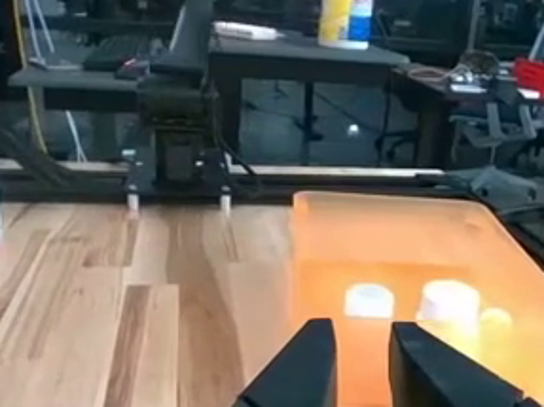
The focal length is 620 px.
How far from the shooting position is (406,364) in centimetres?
8.8

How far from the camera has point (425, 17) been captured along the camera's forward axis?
3469 mm

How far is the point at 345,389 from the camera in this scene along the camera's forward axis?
386mm

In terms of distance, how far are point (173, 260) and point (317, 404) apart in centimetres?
53.1

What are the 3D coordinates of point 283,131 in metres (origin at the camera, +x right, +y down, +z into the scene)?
(0.069, -0.392, 3.422)

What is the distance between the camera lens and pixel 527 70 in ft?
8.86

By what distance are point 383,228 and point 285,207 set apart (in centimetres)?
18.3

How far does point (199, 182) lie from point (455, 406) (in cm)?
70.0

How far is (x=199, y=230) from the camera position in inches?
26.56

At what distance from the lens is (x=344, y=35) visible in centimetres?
134.8

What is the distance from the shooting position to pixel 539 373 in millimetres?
372

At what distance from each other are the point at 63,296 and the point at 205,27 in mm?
339

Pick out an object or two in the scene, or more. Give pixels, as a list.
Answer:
- basket [433,275]

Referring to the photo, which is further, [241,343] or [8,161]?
[8,161]

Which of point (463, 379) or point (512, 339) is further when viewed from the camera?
point (512, 339)

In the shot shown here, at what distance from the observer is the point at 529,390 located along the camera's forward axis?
0.38 meters

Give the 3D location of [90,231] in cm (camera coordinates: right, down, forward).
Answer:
(-18.8, 3.1, 65.2)

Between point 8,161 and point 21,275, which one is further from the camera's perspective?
point 8,161
